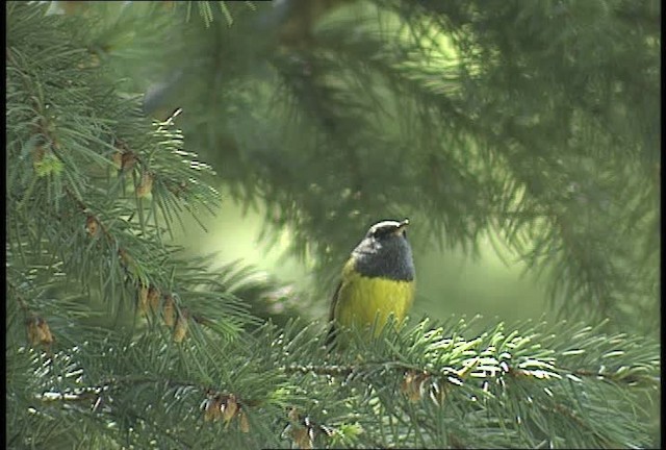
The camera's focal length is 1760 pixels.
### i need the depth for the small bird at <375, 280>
1.141 m

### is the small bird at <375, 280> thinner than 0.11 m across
yes

